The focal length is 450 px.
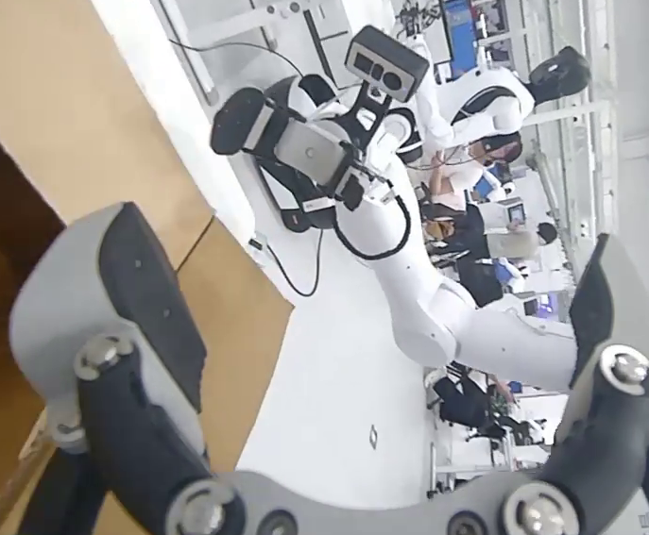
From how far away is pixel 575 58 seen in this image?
1654mm

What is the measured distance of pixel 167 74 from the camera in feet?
2.00

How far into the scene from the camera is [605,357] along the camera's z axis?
0.08 m

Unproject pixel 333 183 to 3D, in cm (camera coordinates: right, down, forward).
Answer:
(0.8, -7.0, 37.5)

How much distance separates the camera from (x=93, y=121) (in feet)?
0.95

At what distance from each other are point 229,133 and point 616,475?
335 millimetres

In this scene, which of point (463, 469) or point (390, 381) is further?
point (463, 469)

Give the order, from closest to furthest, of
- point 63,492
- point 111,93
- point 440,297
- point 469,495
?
point 469,495, point 63,492, point 111,93, point 440,297

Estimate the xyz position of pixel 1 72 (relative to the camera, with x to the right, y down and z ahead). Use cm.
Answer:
(-17.0, -10.2, 23.7)

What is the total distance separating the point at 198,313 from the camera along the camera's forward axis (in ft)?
1.15

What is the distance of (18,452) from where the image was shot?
9.55 inches

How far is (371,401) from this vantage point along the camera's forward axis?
3053 mm

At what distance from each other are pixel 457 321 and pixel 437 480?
4117 millimetres

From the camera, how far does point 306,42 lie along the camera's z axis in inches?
107.60

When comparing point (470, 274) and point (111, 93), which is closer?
point (111, 93)

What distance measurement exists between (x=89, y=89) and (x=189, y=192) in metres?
0.11

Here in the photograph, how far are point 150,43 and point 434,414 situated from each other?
436.3 cm

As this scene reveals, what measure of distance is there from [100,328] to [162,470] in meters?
0.03

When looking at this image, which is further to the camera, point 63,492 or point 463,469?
point 463,469

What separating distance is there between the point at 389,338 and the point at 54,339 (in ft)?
11.98

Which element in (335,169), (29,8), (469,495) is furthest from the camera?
(335,169)

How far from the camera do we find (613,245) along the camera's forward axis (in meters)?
0.11

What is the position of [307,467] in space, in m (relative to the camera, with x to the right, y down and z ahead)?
(-0.074, 0.928, 2.216)
